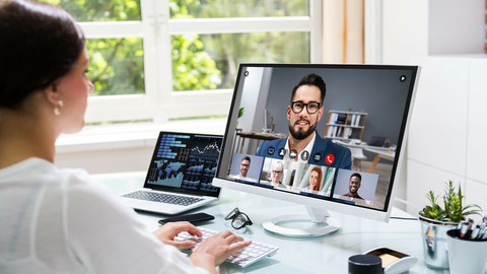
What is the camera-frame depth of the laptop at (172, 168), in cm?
215.6
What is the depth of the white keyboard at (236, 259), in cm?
152.3
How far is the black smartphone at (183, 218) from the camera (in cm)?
187.7
